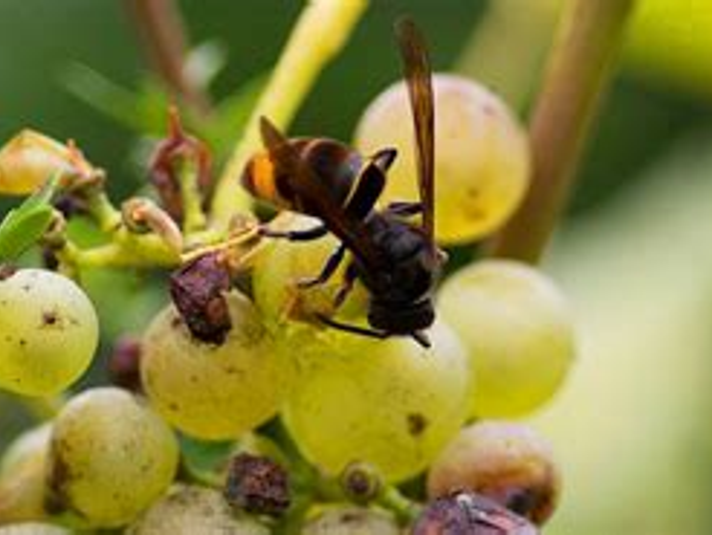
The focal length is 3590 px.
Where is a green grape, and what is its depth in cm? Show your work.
Position in the image: (377, 400)
Opposite edges: (282, 409), (467, 391)
Size in the image = √((467 − 282)² + (409 − 391)²) = 186 px
True size ≈ 1.5 cm
Depth = focal length × true size / size in the image = 3590 × 1.5 / 186 = 29.0 cm
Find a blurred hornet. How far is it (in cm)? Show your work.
Position in the image: (357, 212)
Opposite edges: (386, 336), (397, 24)
Size in the image = √((397 − 386)² + (336 − 24)²) = 312 px
True size ≈ 2.4 cm
Depth = focal length × true size / size in the image = 3590 × 2.4 / 312 = 27.6 cm
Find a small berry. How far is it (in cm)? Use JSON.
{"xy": [502, 469], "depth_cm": 28.9}
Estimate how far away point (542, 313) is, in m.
0.310
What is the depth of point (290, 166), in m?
0.279
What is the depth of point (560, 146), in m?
0.328
